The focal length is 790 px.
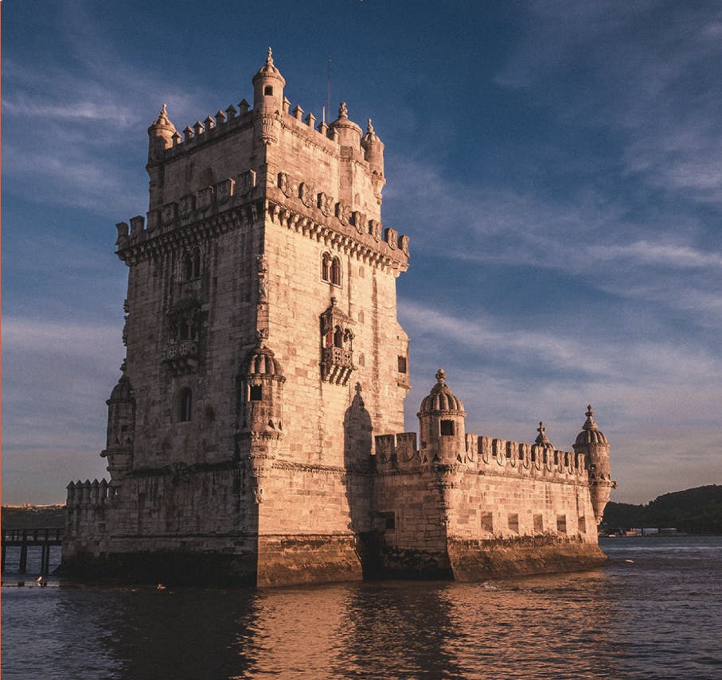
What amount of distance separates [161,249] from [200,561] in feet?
53.9

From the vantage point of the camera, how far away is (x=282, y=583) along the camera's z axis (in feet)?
112

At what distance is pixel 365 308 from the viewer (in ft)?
141

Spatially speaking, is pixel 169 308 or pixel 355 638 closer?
pixel 355 638

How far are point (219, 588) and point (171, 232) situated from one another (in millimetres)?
18150

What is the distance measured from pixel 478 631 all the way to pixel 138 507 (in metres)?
22.1

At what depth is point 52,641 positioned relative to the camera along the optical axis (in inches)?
875

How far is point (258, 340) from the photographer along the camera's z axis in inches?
1419

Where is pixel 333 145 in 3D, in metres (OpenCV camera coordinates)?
(-1.52, -10.95, 44.50)

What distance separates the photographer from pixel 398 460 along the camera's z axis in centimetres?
4000

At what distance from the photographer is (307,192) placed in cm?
4009

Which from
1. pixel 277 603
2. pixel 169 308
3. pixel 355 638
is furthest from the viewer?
pixel 169 308

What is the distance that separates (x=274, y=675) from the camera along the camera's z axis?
56.8 feet

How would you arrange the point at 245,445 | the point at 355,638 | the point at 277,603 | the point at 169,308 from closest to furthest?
1. the point at 355,638
2. the point at 277,603
3. the point at 245,445
4. the point at 169,308

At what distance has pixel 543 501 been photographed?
155 ft

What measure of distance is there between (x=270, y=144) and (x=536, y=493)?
24867 mm

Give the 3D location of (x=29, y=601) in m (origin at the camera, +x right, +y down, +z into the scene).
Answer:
(-13.38, 10.58, 32.00)

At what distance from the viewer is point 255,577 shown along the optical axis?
3338 centimetres

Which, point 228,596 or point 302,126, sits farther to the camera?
point 302,126

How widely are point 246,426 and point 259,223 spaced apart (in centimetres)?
981

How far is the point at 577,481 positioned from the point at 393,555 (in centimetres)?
1805

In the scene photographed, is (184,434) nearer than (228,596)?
No

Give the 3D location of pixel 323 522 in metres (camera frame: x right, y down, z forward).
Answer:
(-1.77, 8.67, 37.50)
